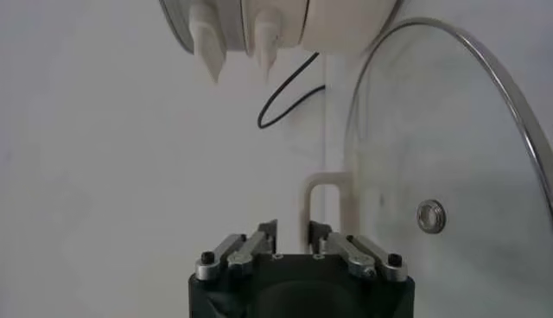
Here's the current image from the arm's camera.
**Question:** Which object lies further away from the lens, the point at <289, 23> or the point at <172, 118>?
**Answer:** It's the point at <172, 118>.

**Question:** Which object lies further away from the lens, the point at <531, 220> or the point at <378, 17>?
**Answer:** It's the point at <378, 17>.

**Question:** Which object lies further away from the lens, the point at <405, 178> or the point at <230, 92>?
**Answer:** It's the point at <230, 92>.

